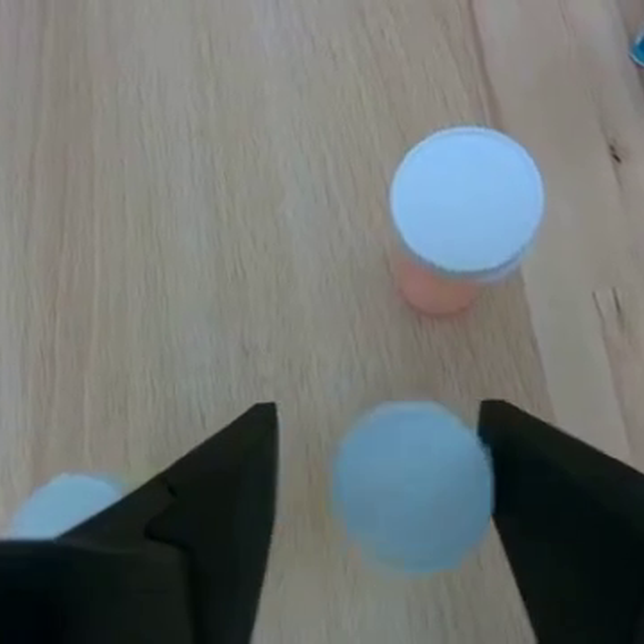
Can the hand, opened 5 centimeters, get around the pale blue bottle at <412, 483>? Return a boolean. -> True
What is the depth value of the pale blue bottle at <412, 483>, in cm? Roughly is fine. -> It's roughly 9 centimeters from the lens.
